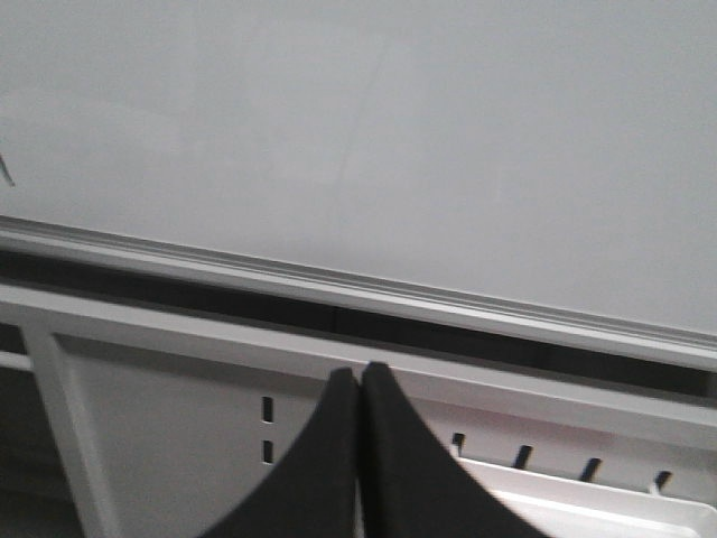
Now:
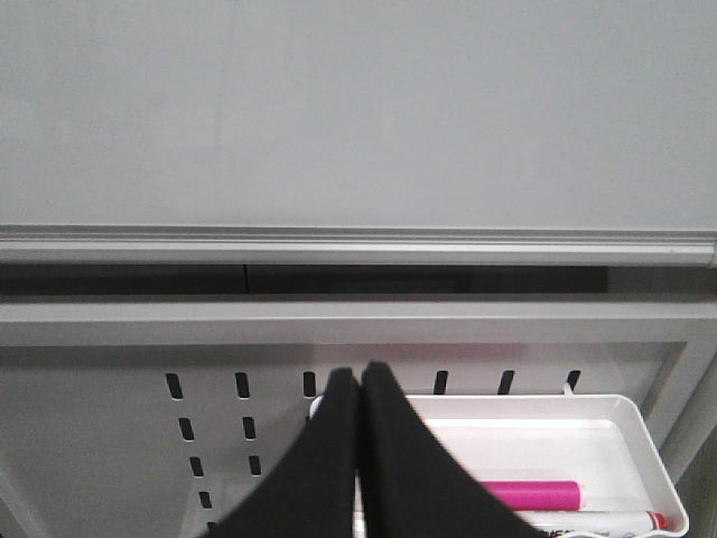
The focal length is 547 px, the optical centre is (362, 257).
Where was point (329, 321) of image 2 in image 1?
[424, 376]
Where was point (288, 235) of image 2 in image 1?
[400, 290]
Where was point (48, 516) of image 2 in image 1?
[123, 506]
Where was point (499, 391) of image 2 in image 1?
[581, 477]
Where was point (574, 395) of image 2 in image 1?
[659, 496]
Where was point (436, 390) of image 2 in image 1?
[516, 464]
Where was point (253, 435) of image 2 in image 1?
hidden
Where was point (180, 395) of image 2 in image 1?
[270, 418]
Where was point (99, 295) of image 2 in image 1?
[219, 314]
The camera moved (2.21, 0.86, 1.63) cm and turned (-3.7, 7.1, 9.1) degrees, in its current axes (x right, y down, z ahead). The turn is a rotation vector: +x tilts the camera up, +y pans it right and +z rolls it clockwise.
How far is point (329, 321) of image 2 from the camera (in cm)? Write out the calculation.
In image 1: (424, 376)
Lens distortion: small
With the camera's turn undone = (424, 376) rotated by (3.7, -7.1, -9.1) degrees = (371, 333)
Shift in x = 371 − 329 = 42 px
Pixels from centre = 371 − 362 = 9 px
Depth = (focal length × move right − pixels from centre × move ahead) ÷ shift = (547 × 2.21 − 9 × 1.63) ÷ 42 = (1208.87 − 14.67) ÷ 42 = 1194.2 ÷ 42 = 28.4 cm
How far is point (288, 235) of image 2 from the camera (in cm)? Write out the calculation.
In image 1: (400, 290)
Lens distortion: small
With the camera's turn undone = (400, 290) rotated by (3.7, -7.1, -9.1) degrees = (334, 254)
Shift in x = 334 − 288 = 46 px
Pixels from centre = 334 − 362 = -28 px
Depth = (focal length × move right − pixels from centre × move ahead) ÷ shift = (547 × 2.21 − (-28) × 1.63) ÷ 46 = (1208.87 − (-45.64)) ÷ 46 = 1254.51 ÷ 46 = 27.3 cm
